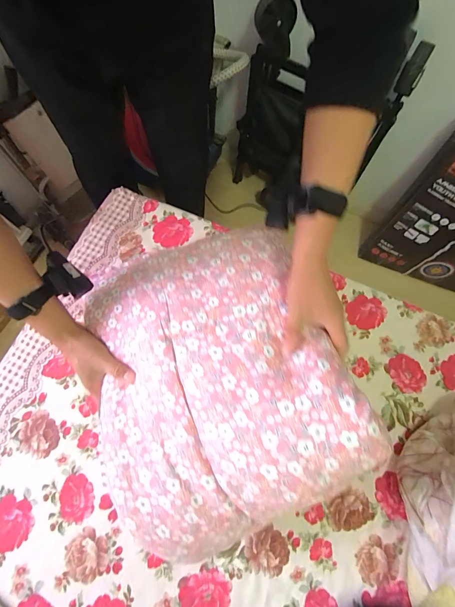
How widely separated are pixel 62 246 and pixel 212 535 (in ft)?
3.661

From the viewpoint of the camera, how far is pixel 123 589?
478mm

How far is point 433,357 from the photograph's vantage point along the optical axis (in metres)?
0.598

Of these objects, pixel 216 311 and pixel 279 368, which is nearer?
pixel 279 368

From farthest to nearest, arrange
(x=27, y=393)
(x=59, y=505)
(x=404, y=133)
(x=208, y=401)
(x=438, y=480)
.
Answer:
(x=404, y=133) → (x=27, y=393) → (x=59, y=505) → (x=438, y=480) → (x=208, y=401)

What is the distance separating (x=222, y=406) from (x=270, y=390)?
5.7cm

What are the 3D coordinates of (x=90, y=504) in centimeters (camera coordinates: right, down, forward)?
(-24.2, 35.4, 51.3)

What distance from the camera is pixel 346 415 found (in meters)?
0.293

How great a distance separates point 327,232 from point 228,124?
102.9 cm

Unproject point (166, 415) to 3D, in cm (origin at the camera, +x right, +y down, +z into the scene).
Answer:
(-7.2, 13.3, 34.5)

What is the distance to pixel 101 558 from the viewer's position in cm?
49.1

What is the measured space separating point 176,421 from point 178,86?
1.959 ft

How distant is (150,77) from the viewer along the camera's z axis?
53.0cm

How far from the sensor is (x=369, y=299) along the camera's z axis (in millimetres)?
627

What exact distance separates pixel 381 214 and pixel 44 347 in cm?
114.7

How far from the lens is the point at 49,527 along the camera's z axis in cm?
50.1

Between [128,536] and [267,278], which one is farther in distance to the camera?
[128,536]

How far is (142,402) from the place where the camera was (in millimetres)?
363

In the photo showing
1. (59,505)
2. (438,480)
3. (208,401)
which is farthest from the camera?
(59,505)

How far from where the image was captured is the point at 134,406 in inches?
15.00

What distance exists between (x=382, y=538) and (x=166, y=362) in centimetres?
50.6

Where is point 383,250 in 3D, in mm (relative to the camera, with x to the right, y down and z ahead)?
(610, -207, 1138)

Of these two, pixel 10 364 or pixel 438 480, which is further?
pixel 10 364
